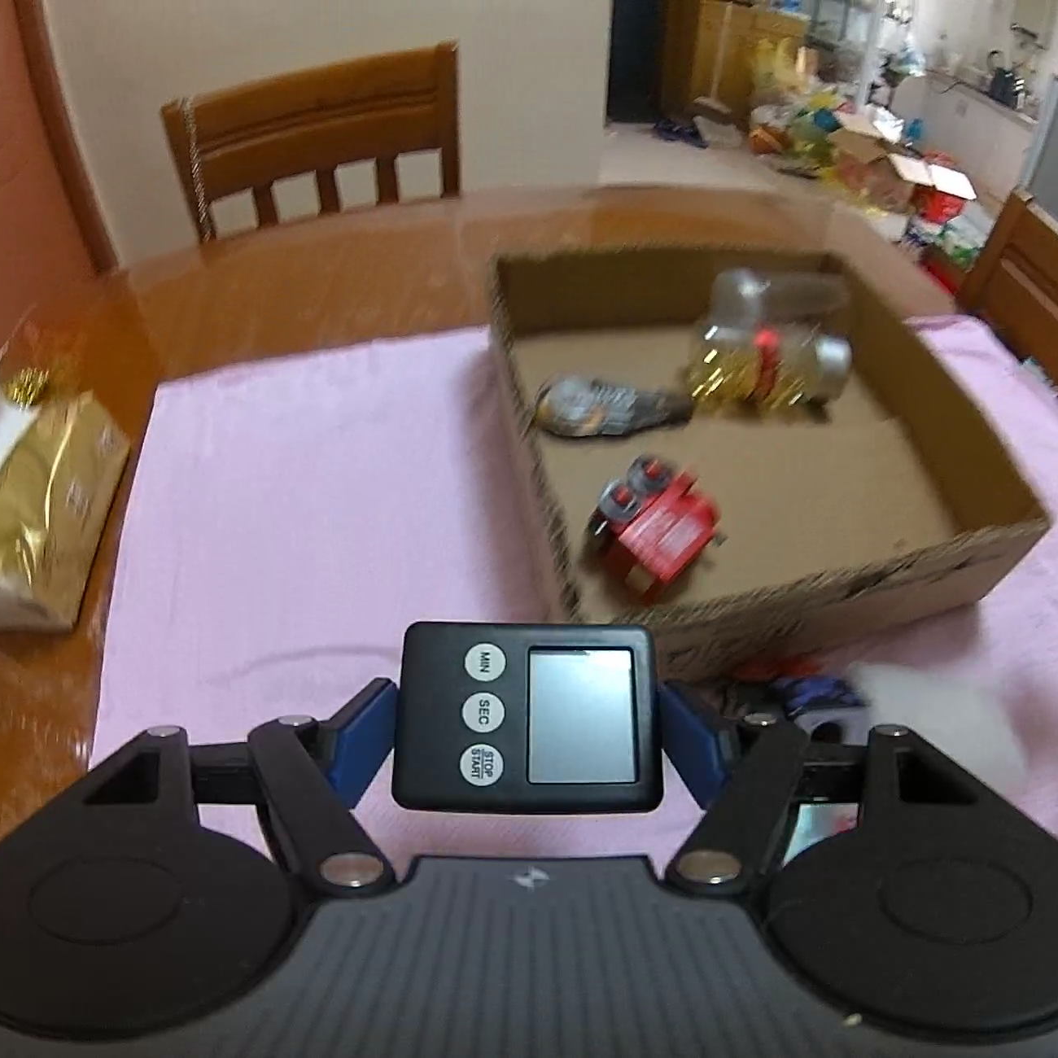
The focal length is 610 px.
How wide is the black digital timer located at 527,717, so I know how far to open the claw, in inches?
2.4 in

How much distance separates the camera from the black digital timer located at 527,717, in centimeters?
13.4 cm

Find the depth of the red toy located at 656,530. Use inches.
9.9 in

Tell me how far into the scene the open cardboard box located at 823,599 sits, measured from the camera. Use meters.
0.206 m

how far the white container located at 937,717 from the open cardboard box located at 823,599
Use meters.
0.074 m

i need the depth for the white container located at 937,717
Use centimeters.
19.8 cm

